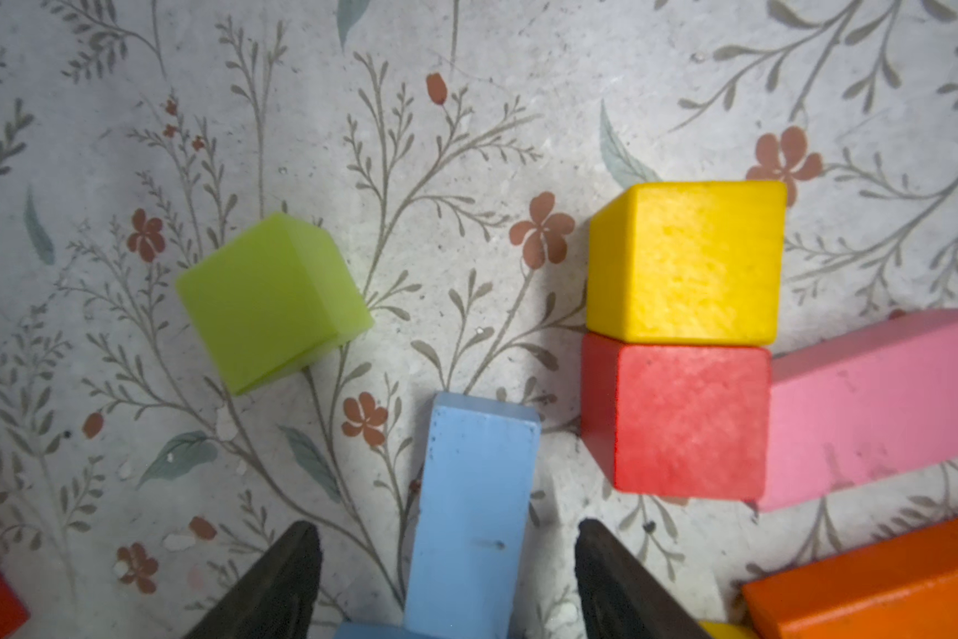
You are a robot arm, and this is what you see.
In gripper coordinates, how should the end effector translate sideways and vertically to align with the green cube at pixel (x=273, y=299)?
Left by 42 millimetres, up by 55 millimetres.
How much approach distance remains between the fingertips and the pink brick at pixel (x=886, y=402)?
About 9 millimetres.
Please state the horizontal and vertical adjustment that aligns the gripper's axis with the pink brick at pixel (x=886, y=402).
Right by 103 millimetres, up by 33 millimetres.
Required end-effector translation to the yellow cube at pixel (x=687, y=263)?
Right by 49 millimetres, up by 64 millimetres, forward by 13 millimetres.
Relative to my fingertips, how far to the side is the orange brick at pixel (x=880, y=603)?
Right by 103 millimetres.
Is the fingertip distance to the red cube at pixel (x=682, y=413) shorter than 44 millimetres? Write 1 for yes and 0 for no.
0
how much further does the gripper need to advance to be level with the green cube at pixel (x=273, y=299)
About 17 millimetres.
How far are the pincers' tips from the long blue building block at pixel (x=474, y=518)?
About 7 millimetres.
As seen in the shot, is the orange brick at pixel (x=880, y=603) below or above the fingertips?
Below.
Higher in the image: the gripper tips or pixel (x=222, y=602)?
The gripper tips.
